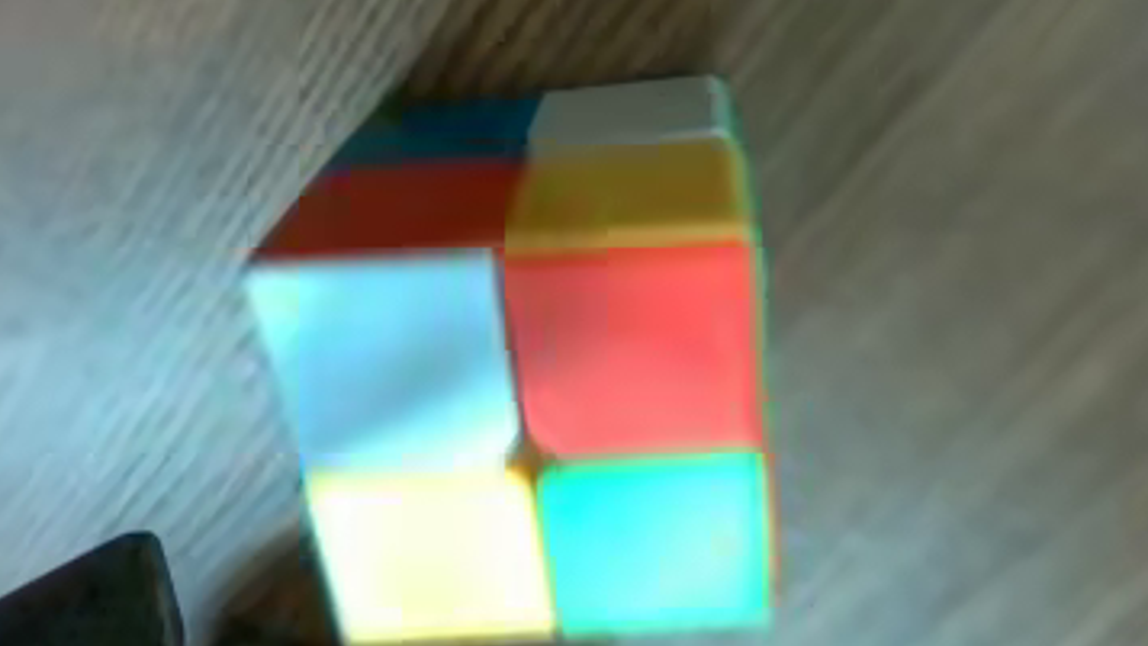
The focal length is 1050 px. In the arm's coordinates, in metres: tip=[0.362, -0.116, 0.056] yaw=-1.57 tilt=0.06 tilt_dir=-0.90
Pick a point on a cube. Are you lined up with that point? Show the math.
Cube: at (538, 355)
Going straight down, the gripper lands at: (694, 476)
Error right in the picture ≈ -0.016 m
Error up in the picture ≈ 0.014 m
Picture right, in the arm's axes = (cos(yaw), sin(yaw)) = (cos(-1.57), sin(-1.57)) = (0.001, -1.000)
Picture up, in the arm's axes = (-sin(yaw), cos(yaw)) = (1.000, 0.001)
Move = error right * picture right + error up * picture up = -0.016 * (0.001, -1.000) + 0.014 * (1.000, 0.001) = (0.014, 0.016) m
Goal = tip + move = (0.362, -0.116) + (0.014, 0.016) = (0.376, -0.100) m
Distance to move = sqrt(0.014^2 + 0.016^2) = 0.021 m
Lined up (within 0.02 m)? 0.021 >= 0.02, so no
